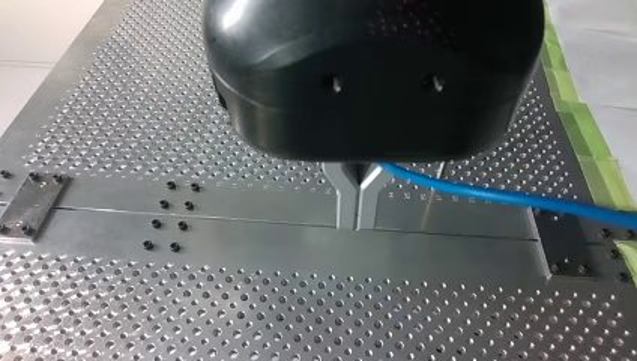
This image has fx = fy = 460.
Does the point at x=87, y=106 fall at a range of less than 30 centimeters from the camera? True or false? False
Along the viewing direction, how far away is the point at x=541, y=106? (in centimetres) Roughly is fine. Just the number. 70
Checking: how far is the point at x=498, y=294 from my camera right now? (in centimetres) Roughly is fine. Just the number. 49
